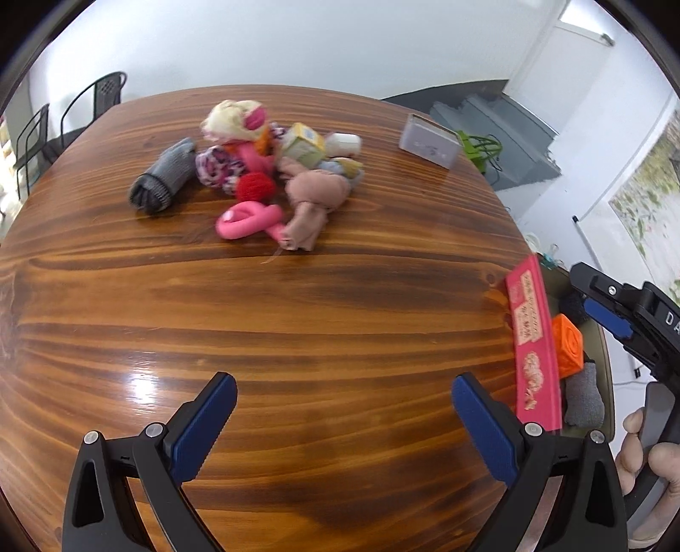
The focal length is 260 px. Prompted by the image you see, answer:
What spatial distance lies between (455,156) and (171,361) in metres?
0.52

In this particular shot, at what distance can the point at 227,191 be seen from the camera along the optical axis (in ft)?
0.84

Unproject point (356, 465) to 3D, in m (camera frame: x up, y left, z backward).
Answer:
(-0.123, -0.009, -0.165)

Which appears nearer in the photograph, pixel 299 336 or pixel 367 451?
pixel 367 451

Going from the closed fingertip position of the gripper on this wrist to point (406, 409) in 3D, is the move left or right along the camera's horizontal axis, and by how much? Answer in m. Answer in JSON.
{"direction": "right", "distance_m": 0.051}

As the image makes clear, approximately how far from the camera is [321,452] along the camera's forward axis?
0.543 ft

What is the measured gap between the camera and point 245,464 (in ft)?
0.48

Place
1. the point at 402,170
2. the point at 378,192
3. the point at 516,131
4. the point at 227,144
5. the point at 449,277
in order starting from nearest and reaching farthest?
the point at 227,144, the point at 449,277, the point at 378,192, the point at 402,170, the point at 516,131

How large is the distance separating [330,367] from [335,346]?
0.02m

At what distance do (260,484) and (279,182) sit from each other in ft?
1.03

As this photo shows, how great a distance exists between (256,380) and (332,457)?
0.08 metres

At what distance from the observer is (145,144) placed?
0.955 feet

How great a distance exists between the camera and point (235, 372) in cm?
17.9

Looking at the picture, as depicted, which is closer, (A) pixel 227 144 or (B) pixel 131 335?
(B) pixel 131 335

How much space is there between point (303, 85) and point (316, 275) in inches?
71.96

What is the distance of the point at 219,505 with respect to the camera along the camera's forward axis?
126mm

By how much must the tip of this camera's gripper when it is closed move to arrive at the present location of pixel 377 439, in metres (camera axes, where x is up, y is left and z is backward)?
(-0.073, -0.026, -0.049)

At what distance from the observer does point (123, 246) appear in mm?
201

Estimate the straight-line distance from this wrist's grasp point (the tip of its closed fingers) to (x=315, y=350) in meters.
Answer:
0.08

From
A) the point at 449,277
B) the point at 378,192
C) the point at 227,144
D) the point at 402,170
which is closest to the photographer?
the point at 227,144

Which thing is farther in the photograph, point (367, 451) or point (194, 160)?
point (194, 160)

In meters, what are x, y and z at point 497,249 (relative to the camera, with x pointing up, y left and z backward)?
(0.073, -0.228, -0.339)

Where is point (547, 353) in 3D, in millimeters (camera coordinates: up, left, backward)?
(-54, -203, -199)

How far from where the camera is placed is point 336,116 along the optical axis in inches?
17.59

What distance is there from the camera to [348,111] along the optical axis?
0.48m

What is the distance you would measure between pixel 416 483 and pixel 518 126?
2.01 m

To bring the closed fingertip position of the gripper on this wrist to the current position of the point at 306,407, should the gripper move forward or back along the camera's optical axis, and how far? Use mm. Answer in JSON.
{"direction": "forward", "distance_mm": 50}
